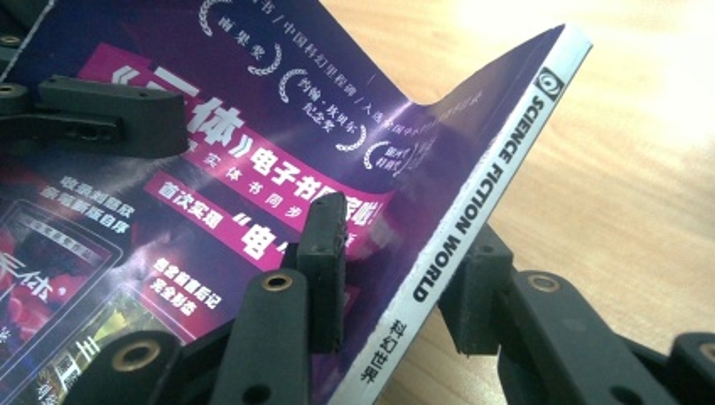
Of point <321, 346> and point <533, 152>, the one sitting further away is point <533, 152>.
Of point <204, 70> and point <422, 53>, the one sitting further away is point <422, 53>.
Of point <268, 291> and point <611, 253>, the one sitting further away is point <611, 253>.
Going straight from point <474, 370> to point <611, 253> covers 6.8 centimeters.
From the lens, point <474, 370> is about 12.0 centimeters away.
